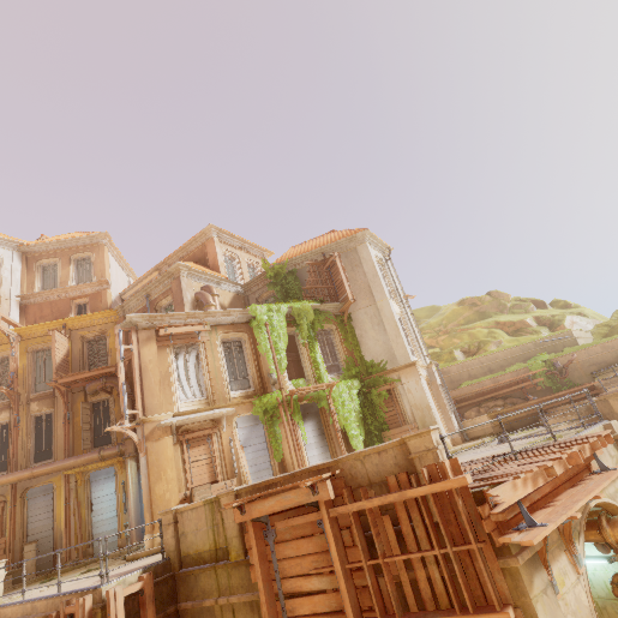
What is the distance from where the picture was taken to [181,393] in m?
17.2

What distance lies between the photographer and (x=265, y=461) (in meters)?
17.2

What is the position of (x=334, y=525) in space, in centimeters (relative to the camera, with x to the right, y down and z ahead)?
(50, 418, 754)

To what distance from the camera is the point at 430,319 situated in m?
39.4

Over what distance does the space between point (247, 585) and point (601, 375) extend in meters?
22.0

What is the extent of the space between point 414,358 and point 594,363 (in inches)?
417

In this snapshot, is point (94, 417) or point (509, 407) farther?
point (94, 417)

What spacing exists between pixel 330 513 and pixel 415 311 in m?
39.2

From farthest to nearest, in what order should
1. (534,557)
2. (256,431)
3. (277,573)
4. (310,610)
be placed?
(256,431)
(277,573)
(310,610)
(534,557)

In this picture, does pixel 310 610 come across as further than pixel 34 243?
No

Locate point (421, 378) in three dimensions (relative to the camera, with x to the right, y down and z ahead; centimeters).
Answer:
(591, 361, 1992)

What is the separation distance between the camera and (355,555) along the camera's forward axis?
738 cm

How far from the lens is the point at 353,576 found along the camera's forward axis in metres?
7.34

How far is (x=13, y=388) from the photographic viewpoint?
854 inches

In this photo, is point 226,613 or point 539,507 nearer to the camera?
point 539,507

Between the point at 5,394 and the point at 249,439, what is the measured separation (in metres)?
14.1

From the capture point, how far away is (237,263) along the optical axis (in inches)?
1059

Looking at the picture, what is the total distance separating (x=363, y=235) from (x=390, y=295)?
4.15 metres

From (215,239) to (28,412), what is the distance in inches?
566

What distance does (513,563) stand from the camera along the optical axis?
5970mm

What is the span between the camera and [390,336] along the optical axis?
21.0 m

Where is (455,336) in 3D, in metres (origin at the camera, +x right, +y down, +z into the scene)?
(13.34, 2.48, 34.51)

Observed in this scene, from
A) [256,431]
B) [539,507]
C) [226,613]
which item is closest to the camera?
[539,507]
